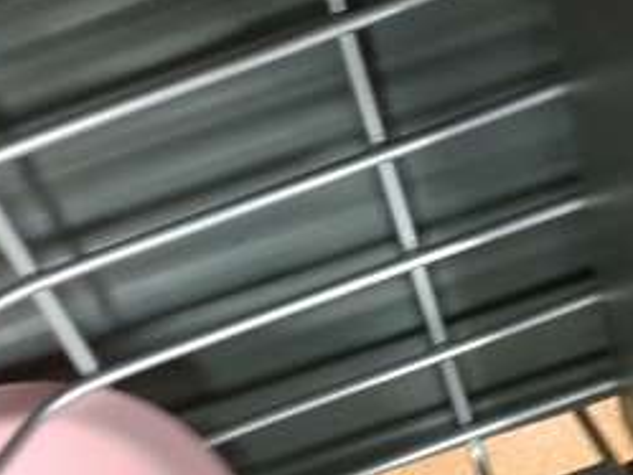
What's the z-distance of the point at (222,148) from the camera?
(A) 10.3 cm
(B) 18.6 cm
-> (B)
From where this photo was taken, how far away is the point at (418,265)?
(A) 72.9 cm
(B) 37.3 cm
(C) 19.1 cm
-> (C)
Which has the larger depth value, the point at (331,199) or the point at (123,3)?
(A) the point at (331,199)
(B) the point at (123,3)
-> (A)
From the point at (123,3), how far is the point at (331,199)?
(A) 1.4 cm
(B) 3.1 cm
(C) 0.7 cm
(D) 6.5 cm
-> (D)
